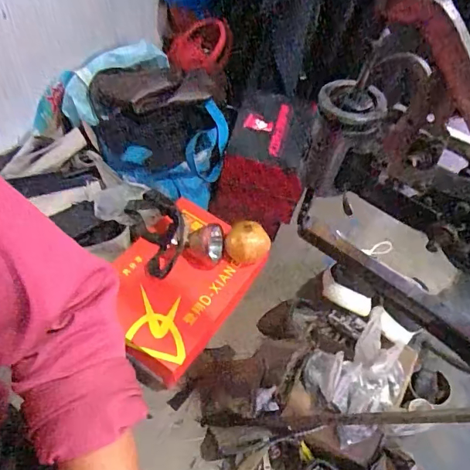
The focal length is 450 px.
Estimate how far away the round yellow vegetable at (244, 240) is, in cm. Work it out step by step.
Endpoints: (224, 243), (271, 243)
True span ~ 8.5 cm
Span in the image = 271 - 224 = 47 px
Distance = focal length * true span / span in the image = 450 * 8.5 / 47 = 81.4 cm
